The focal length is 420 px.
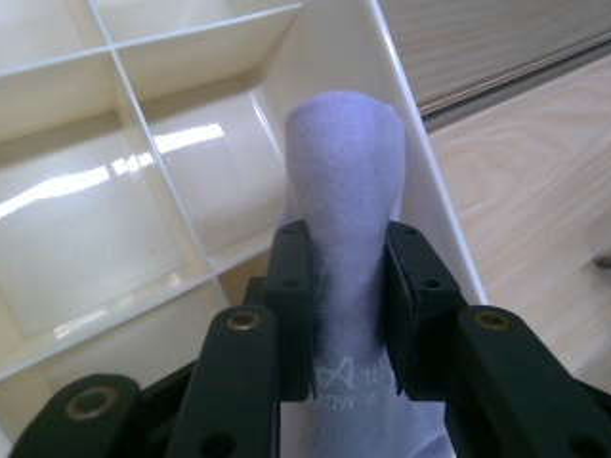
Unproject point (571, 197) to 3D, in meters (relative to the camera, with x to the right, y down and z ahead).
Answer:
(0.160, -0.019, 0.247)

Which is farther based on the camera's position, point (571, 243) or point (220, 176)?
point (571, 243)

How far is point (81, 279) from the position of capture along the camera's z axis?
13.9 centimetres

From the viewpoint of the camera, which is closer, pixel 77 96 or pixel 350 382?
pixel 350 382

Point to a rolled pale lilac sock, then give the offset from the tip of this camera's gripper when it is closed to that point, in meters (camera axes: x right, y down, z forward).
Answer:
[346, 205], offset (-0.001, -0.013, -0.024)

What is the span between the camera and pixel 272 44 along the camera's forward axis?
14.8 cm

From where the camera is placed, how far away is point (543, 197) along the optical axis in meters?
0.237

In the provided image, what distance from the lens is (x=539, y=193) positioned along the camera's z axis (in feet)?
0.772

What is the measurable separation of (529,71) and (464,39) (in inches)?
1.99

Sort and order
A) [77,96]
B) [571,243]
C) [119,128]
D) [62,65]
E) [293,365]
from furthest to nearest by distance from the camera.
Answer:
[571,243] → [119,128] → [77,96] → [62,65] → [293,365]

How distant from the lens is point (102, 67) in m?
0.110

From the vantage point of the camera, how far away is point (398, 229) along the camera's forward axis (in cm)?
9.6

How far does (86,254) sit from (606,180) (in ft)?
0.966

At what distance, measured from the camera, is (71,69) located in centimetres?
10.5

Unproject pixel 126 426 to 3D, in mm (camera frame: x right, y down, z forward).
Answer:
(-23, 26, 54)

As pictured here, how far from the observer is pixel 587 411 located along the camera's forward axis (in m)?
0.051

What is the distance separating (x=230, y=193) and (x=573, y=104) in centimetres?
22.2

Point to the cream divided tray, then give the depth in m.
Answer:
[54, 201], 0.136 m

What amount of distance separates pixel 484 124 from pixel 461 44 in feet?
0.141
